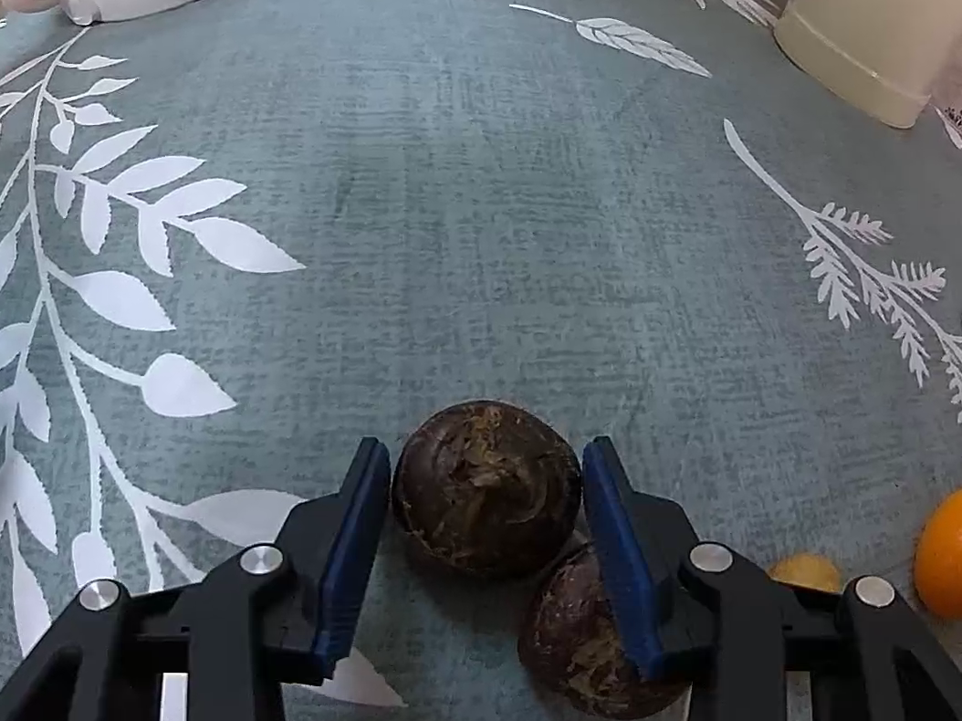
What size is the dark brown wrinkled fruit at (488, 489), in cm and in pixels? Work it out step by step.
Physical size ≈ 3.8 cm
Edges: (398, 463), (576, 514)
Apparent size = sqrt((576 - 398)^2 + (514 - 463)^2) = 185 px
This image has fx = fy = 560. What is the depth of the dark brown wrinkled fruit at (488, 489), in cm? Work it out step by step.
Distance = focal length * physical size / apparent size = 560 * 3.8 / 185 = 11.5 cm
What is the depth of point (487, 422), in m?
0.12
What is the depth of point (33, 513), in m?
0.11
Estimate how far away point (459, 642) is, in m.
0.11
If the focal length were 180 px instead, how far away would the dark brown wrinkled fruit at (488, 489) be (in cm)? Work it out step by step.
Distance = focal length * physical size / apparent size = 180 * 3.8 / 185 = 3.7 cm
